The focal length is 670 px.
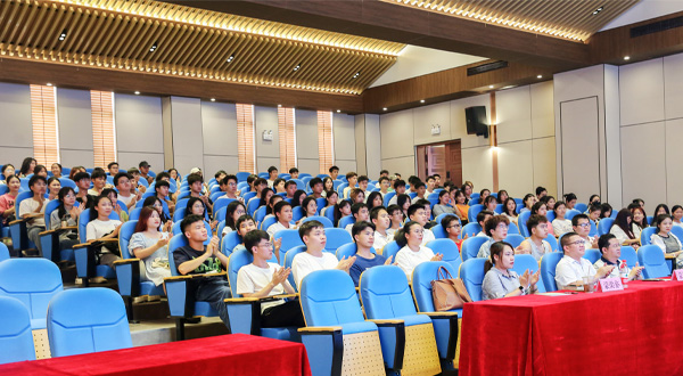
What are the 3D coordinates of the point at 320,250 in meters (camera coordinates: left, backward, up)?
(0.15, -4.68, -0.43)

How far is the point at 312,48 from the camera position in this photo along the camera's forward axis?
42.7 feet

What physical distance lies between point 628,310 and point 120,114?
10.4m

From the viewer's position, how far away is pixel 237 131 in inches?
536

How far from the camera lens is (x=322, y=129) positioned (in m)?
15.1

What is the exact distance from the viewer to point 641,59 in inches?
438

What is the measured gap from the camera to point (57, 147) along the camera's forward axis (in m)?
11.5

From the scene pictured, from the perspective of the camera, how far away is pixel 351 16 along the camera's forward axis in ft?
26.6

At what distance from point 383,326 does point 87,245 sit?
8.79 ft

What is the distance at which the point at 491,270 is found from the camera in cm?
453

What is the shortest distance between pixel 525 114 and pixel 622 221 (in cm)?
552

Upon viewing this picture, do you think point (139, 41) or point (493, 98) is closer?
point (139, 41)

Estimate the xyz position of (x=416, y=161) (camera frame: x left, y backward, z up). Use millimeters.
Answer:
(-1663, -14953, 597)

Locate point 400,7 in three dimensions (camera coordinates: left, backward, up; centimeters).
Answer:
(-76, -867, 233)

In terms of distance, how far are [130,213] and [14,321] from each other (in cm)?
358

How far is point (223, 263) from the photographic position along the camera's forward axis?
485 centimetres

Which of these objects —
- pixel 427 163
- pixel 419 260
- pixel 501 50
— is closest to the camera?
pixel 419 260

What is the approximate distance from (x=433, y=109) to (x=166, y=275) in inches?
409

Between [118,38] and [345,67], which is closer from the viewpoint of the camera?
[118,38]

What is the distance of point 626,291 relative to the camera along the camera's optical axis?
149 inches

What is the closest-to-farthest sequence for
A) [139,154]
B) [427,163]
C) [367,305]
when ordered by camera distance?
1. [367,305]
2. [139,154]
3. [427,163]

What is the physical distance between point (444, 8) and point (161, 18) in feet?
15.6
